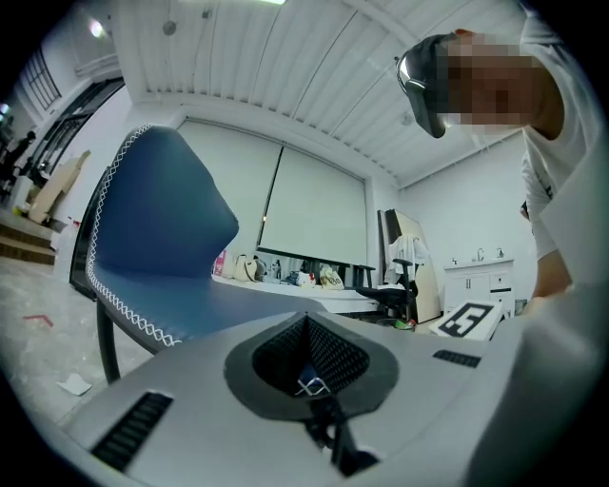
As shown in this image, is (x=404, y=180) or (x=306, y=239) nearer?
(x=306, y=239)

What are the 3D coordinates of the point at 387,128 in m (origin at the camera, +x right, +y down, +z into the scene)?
(1.388, -1.939, 1.840)

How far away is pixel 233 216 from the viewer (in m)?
0.537

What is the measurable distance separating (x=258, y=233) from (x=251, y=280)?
0.628 m

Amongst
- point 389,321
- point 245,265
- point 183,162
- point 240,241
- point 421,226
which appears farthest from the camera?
point 421,226

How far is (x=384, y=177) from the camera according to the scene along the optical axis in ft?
9.167

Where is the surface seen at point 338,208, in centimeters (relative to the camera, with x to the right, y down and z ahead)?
(55.2, -58.6, 233.8)

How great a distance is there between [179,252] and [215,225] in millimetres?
162

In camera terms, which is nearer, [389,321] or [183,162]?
[183,162]

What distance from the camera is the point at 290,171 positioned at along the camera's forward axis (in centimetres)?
211.1

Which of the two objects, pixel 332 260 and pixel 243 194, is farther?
pixel 332 260

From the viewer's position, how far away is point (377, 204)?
98.39 inches

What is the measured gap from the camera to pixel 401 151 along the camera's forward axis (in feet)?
7.227

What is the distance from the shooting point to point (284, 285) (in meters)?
1.663

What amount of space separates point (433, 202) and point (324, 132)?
2.531m

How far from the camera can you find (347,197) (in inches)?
98.03

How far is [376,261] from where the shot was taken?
2231 mm

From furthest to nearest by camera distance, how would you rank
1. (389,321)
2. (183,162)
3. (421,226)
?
(421,226) > (389,321) > (183,162)

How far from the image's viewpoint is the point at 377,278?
212.3 cm

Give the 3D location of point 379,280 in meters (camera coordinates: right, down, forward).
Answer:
(1.171, 0.580, 2.097)

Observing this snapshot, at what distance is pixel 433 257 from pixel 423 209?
101.0 centimetres

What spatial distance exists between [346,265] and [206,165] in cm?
256.4

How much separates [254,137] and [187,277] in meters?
2.530
